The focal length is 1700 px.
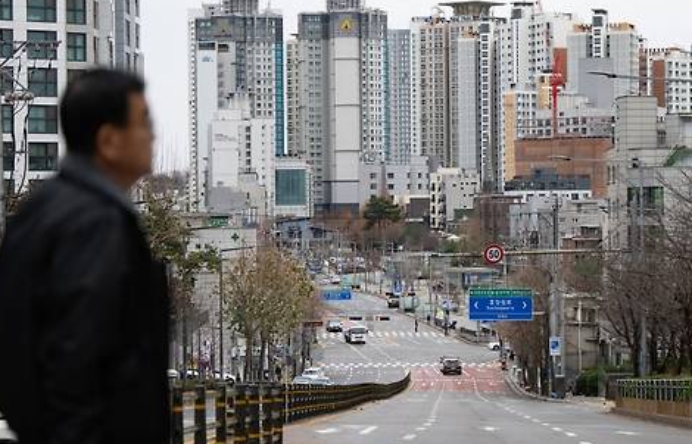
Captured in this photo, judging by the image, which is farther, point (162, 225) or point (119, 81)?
point (162, 225)

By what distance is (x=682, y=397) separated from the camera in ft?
153

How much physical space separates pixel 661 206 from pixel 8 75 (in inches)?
1098

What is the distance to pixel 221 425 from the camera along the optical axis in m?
18.9

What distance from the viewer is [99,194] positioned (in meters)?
4.79

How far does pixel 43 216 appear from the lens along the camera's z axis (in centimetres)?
477

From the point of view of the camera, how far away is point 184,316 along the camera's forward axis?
71.8 m

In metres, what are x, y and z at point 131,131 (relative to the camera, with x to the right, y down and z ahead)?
(-0.62, -0.26, 4.96)

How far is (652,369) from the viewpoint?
77001 millimetres

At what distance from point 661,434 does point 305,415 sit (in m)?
12.5

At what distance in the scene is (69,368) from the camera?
4.53 metres

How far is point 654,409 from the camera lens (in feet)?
169

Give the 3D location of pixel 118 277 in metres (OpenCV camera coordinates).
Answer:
(-0.62, 0.15, 4.65)

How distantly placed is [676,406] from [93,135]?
43.6 metres

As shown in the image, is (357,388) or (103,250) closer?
(103,250)

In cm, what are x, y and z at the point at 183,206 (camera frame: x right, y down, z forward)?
(-716, -68, 7495)

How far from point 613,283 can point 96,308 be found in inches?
2544

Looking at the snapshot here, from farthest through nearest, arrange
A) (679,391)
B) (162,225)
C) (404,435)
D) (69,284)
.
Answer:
1. (162,225)
2. (679,391)
3. (404,435)
4. (69,284)

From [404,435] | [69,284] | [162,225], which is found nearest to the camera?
[69,284]

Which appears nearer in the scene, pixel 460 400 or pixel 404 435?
pixel 404 435

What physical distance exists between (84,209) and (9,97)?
49.0m

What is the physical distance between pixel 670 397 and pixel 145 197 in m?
23.2

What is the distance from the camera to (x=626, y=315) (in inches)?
2894
